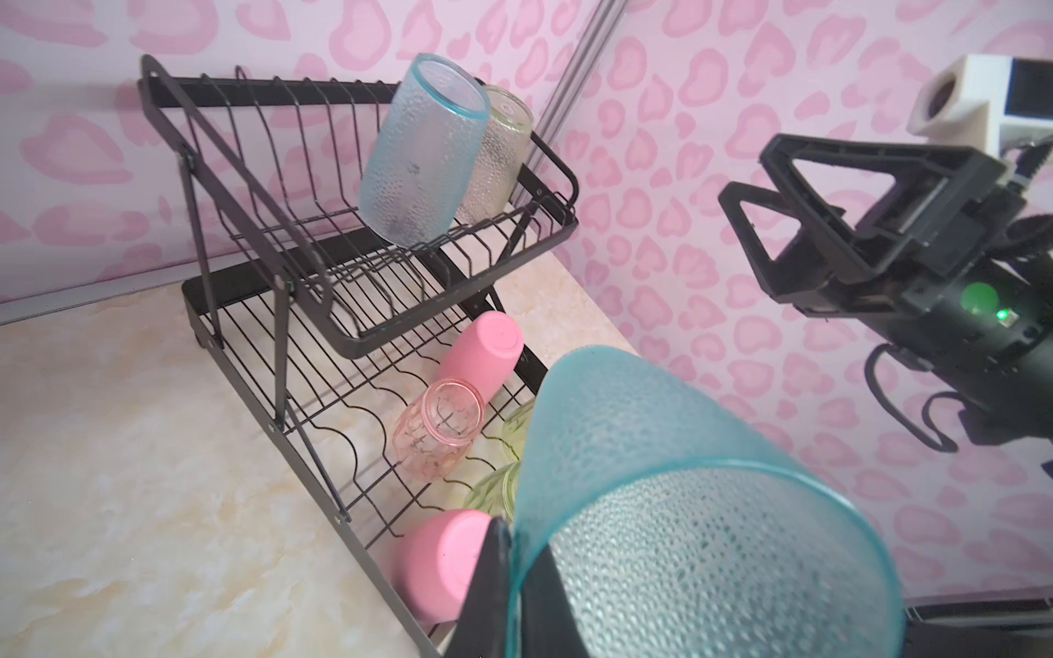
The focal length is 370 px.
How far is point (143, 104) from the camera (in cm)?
21.7
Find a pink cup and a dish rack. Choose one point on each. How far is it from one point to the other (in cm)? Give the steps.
Pink cup: at (480, 359), depth ~ 39.6 cm
Dish rack: at (327, 325), depth ~ 19.2 cm
Gap across the image ~ 7.0 cm
Depth gap = 39.6 - 19.2 = 20.4 cm
Straight-line distance = sqrt(gap across the image**2 + depth gap**2) = sqrt(7.0**2 + 20.4**2) = 21.6 cm
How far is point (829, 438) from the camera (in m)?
0.63
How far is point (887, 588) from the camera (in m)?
0.08
